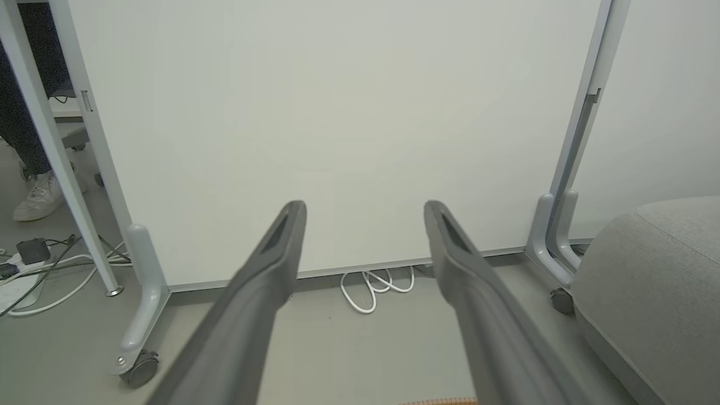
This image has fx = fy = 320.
The distance from pixel [542, 316] to the white partition at [325, 94] is 28 in.
Relative to the camera, the white partition at [325, 94] sits at a depth of 23 in.
A string stretched from pixel [320, 66] to pixel [433, 314] would measure 24 in.
